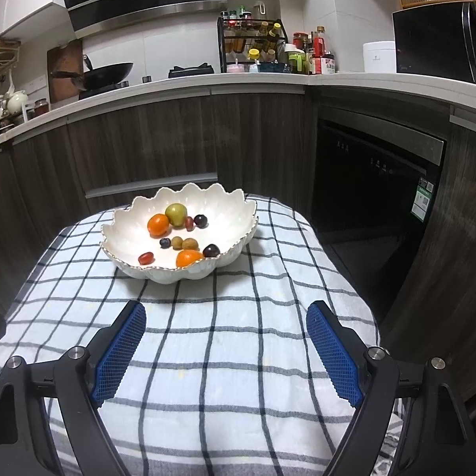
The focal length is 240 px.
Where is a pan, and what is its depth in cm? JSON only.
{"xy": [105, 75], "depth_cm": 81.8}
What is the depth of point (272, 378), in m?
0.224
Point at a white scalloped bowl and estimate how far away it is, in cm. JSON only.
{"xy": [232, 220], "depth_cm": 46.8}
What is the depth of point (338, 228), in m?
0.791
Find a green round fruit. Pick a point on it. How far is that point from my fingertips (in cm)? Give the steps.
Where the fingertips would meet: at (228, 302), depth ≈ 12.9 cm
Green round fruit: at (175, 211), depth ≈ 47.7 cm
Forward = object depth - fingertip depth = 47.7 - 12.9 = 34.8 cm
Right of the fingertips ≈ -10.2 cm
Down from the fingertips ≈ -8.4 cm
Straight-line distance = sqrt(forward^2 + right^2 + down^2) = sqrt(34.8^2 + (-10.2)^2 + (-8.4)^2) = 37.2 cm
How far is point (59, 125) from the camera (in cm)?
73.5
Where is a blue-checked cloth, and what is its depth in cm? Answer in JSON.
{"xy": [225, 387], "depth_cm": 22.1}
